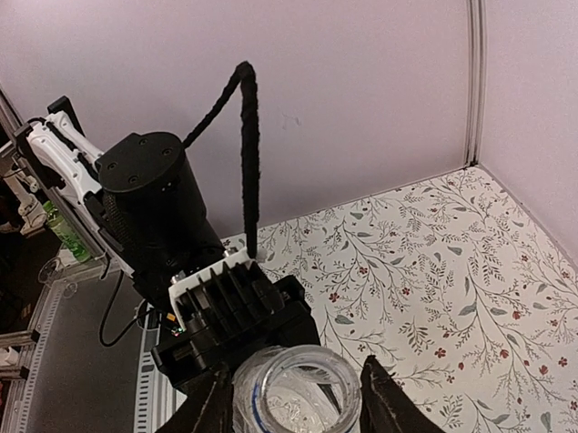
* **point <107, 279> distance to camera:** 70 centimetres
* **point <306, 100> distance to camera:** 60 centimetres
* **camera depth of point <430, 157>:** 73 centimetres
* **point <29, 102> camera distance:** 47 centimetres
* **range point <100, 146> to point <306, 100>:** 45 centimetres
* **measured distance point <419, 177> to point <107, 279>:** 85 centimetres
